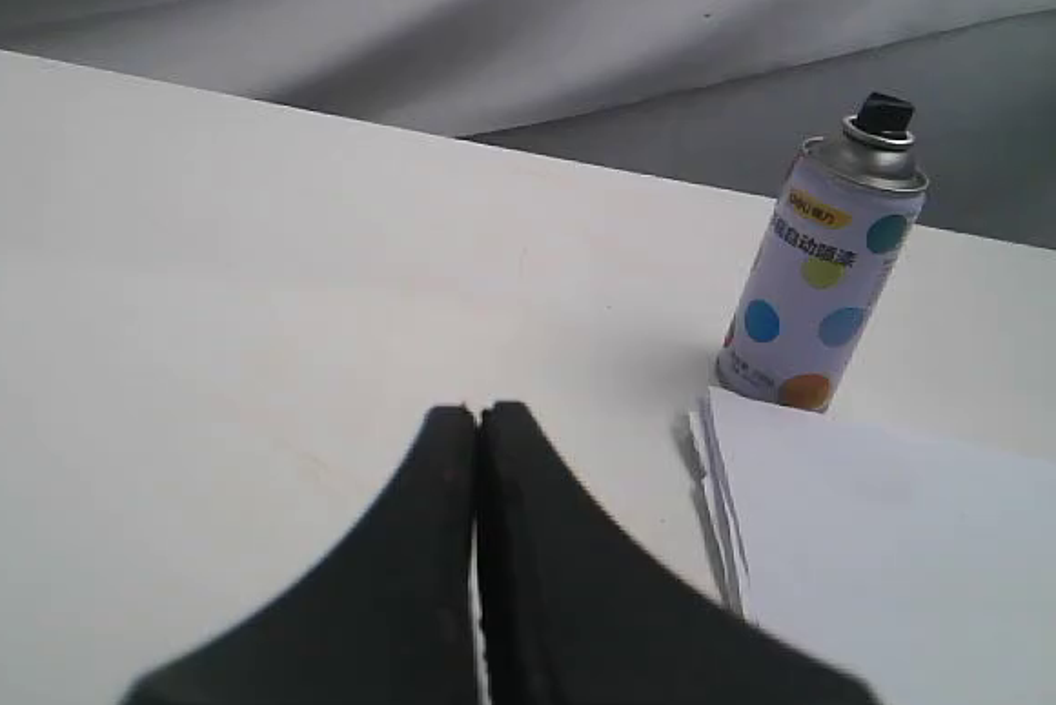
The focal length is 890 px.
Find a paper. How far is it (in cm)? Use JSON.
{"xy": [893, 552], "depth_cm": 35.8}
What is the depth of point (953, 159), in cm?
85.0
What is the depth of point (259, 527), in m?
0.328
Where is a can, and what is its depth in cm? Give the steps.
Pixel: (851, 197)
Edge pixels: (757, 398), (897, 99)
Span in the image = √((897 − 757)² + (398 − 99)²) = 330 px
True span ≈ 15.5 cm
Distance = focal length × true span / span in the image = 890 × 15.5 / 330 = 41.8 cm
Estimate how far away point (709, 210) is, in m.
0.602
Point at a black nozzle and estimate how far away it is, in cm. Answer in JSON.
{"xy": [883, 115], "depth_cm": 39.4}
